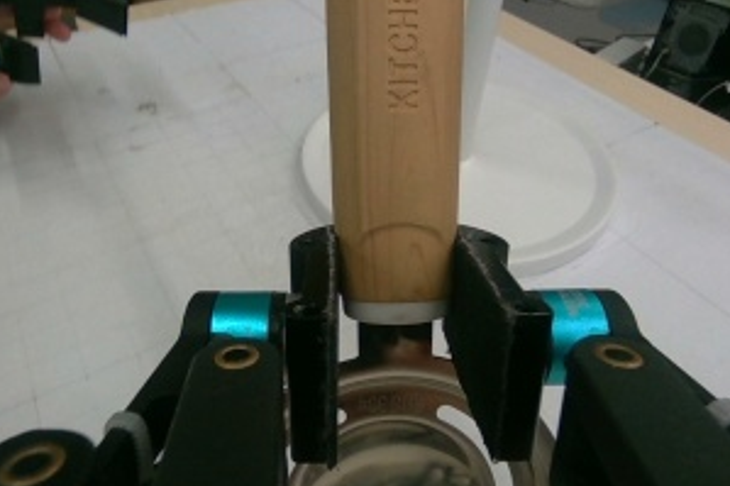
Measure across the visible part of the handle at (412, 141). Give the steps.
Actual span ≈ 2.4 cm
Edge pixels: (330, 141), (460, 141)
Apparent span = 460 - 330 = 130 px
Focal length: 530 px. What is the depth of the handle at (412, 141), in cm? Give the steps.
Distance = focal length · actual span / apparent span = 530 · 2.4 / 130 = 9.8 cm
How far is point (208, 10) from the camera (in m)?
0.56
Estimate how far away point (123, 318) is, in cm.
27.8
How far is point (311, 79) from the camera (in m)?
0.46
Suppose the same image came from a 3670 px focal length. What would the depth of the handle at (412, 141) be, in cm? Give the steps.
Distance = focal length · actual span / apparent span = 3670 · 2.4 / 130 = 67.8 cm
